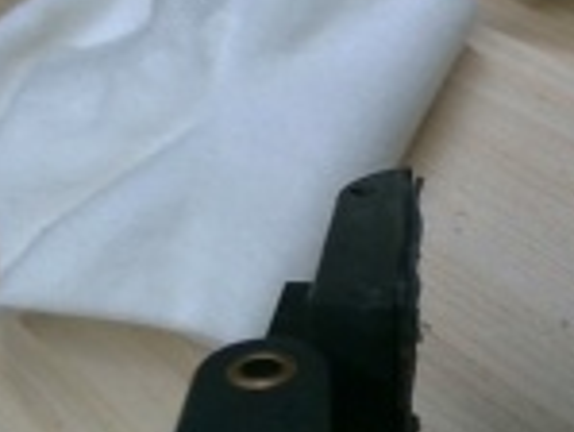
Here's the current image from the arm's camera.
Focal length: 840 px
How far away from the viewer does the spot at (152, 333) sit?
15.4 centimeters
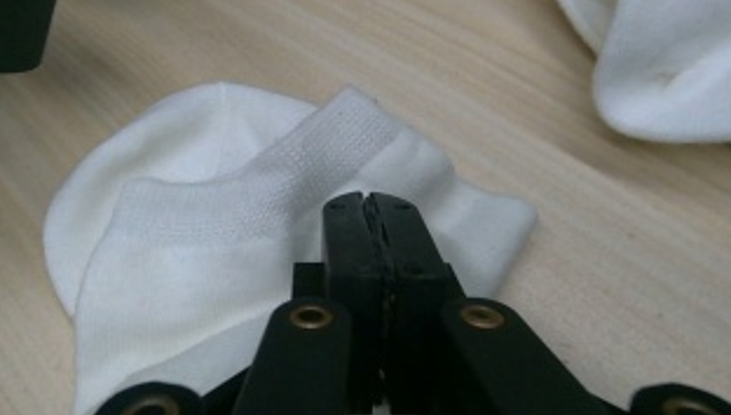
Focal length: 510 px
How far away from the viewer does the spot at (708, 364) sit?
10.6 centimeters
